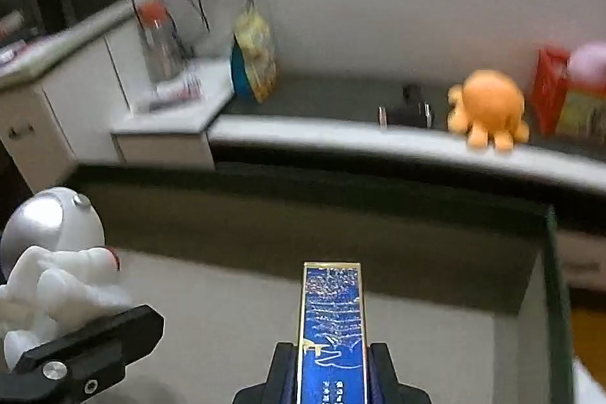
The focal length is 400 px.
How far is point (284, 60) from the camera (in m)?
1.074
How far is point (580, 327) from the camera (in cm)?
91.8
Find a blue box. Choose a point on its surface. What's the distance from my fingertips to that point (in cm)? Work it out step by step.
Where the fingertips would meet: pixel (331, 366), depth ≈ 12.9 cm
Blue box: pixel (330, 370), depth ≈ 10.2 cm
Ahead = object depth − fingertip depth = 10.2 − 12.9 = -2.7 cm
Right of the fingertips ≈ -0.1 cm
Down from the fingertips ≈ -0.7 cm
Distance = √(ahead² + right² + down²) = √((-2.7)² + (-0.1)² + (-0.7)²) = 2.8 cm
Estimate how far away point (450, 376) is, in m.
0.171
